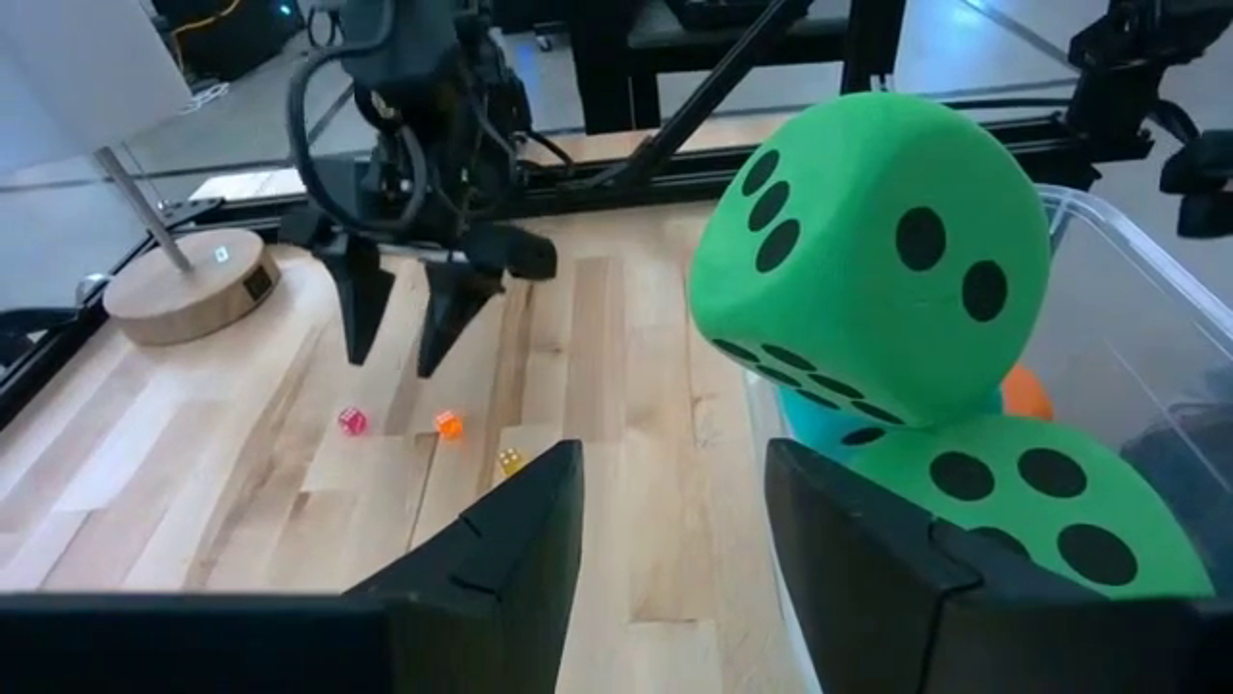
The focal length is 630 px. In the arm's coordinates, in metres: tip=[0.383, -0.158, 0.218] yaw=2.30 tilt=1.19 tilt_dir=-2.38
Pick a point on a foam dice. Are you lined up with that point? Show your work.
Foam dice: at (871, 268)
Where the gripper would land, going straight down: below the picture
Error right in the picture ≈ 0.053 m
Error up in the picture ≈ 0.060 m
Picture right, in the arm's axes = (cos(yaw), sin(yaw)) = (cos(2.30), sin(2.30)) = (-0.666, 0.746)
Picture up, in the arm's axes = (-sin(yaw), cos(yaw)) = (-0.746, -0.666)
Move = error right × picture right + error up × picture up = 0.053 × (-0.666, 0.746) + 0.060 × (-0.746, -0.666) = (-0.080, 0.000) m
Target = tip + move = (0.383, -0.158) + (-0.080, 0.000) = (0.303, -0.158) m
Distance to move = √((-0.080)² + 0.000²) = 0.080 m
Lined up (within 0.02 m)? 0.080 ≥ 0.02, so no
